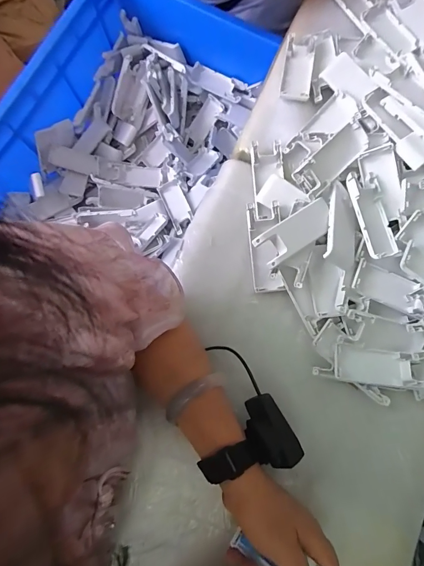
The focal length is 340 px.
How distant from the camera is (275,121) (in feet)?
1.48

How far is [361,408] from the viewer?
386 millimetres

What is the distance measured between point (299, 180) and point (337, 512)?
38.4 cm

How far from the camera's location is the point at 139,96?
0.67 meters

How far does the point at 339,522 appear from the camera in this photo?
1.152 ft

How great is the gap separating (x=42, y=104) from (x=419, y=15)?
580mm

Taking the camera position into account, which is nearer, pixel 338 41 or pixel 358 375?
pixel 358 375

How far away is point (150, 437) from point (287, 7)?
2.359ft

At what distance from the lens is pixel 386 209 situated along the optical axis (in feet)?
1.33

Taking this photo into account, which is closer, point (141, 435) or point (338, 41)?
point (141, 435)

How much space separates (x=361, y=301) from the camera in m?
0.38

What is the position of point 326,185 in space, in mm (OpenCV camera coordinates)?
(134, -113, 399)

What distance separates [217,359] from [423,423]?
243 mm

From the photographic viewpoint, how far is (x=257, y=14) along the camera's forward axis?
0.63m

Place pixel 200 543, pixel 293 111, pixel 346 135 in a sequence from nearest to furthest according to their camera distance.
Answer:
pixel 200 543 < pixel 346 135 < pixel 293 111

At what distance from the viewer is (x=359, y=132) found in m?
0.40

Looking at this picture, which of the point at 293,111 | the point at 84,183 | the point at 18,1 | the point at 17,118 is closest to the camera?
the point at 293,111

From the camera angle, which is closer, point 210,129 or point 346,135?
point 346,135

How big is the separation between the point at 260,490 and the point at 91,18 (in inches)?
29.47

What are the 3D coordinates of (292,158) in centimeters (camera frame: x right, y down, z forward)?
(10.3, -15.7, 43.9)

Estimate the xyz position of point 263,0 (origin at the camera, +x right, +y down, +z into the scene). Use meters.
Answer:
(0.091, -0.481, 0.612)

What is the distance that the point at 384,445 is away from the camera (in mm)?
373

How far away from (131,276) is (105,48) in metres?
0.58
